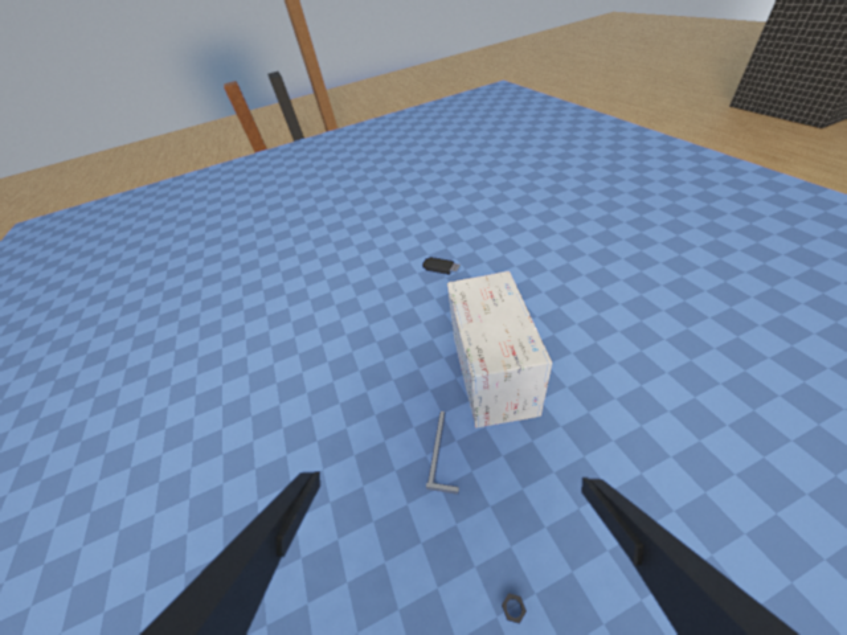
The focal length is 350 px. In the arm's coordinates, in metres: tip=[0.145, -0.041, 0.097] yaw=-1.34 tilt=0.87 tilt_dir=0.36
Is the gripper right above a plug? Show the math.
Plug: pixel (440, 265)
Spot straight below the gripper: (470, 559)
Offset right in the picture ≈ -0.016 m
Offset up in the picture ≈ 0.302 m
Picture right, in the arm's axes = (cos(yaw), sin(yaw)) = (cos(-1.34), sin(-1.34)) = (0.229, -0.973)
Picture up, in the arm's axes = (-sin(yaw), cos(yaw)) = (0.973, 0.229)
Move = offset right × picture right + offset up × picture up = -0.016 × (0.229, -0.973) + 0.302 × (0.973, 0.229) = (0.290, 0.085) m
Goal = tip + move = (0.145, -0.041) + (0.290, 0.085) = (0.435, 0.044) m
Distance to move = √(0.290² + 0.085²) = 0.302 m
Lined up (within 0.02 m)? 0.302 ≥ 0.02, so no
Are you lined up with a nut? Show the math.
Nut: pixel (522, 605)
Spot straight below the gripper: (470, 559)
Offset right in the picture ≈ 0.029 m
Offset up in the picture ≈ -0.024 m
Picture right, in the arm's axes = (cos(yaw), sin(yaw)) = (cos(-1.34), sin(-1.34)) = (0.229, -0.973)
Picture up, in the arm's axes = (-sin(yaw), cos(yaw)) = (0.973, 0.229)
Move = offset right × picture right + offset up × picture up = 0.029 × (0.229, -0.973) + (-0.024) × (0.973, 0.229) = (-0.017, -0.034) m
Goal = tip + move = (0.145, -0.041) + (-0.017, -0.034) = (0.128, -0.075) m
Distance to move = √((-0.017)² + (-0.034)²) = 0.038 m
Lined up (within 0.02 m)? 0.038 ≥ 0.02, so no
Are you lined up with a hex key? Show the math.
Hex key: pixel (434, 462)
Spot straight below the gripper: (470, 559)
Offset right in the picture ≈ -0.023 m
Offset up in the picture ≈ 0.063 m
Picture right, in the arm's axes = (cos(yaw), sin(yaw)) = (cos(-1.34), sin(-1.34)) = (0.229, -0.973)
Picture up, in the arm's axes = (-sin(yaw), cos(yaw)) = (0.973, 0.229)
Move = offset right × picture right + offset up × picture up = -0.023 × (0.229, -0.973) + 0.063 × (0.973, 0.229) = (0.056, 0.037) m
Goal = tip + move = (0.145, -0.041) + (0.056, 0.037) = (0.201, -0.004) m
Distance to move = √(0.056² + 0.037²) = 0.067 m
Lined up (within 0.02 m)? 0.067 ≥ 0.02, so no
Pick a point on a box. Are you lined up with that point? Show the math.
Box: pixel (498, 349)
Spot straight below the gripper: (470, 559)
Offset right in the picture ≈ 0.032 m
Offset up in the picture ≈ 0.114 m
Picture right, in the arm's axes = (cos(yaw), sin(yaw)) = (cos(-1.34), sin(-1.34)) = (0.229, -0.973)
Picture up, in the arm's axes = (-sin(yaw), cos(yaw)) = (0.973, 0.229)
Move = offset right × picture right + offset up × picture up = 0.032 × (0.229, -0.973) + 0.114 × (0.973, 0.229) = (0.118, -0.005) m
Goal = tip + move = (0.145, -0.041) + (0.118, -0.005) = (0.263, -0.046) m
Distance to move = √(0.118² + (-0.005)²) = 0.118 m
Lined up (within 0.02 m)? 0.118 ≥ 0.02, so no
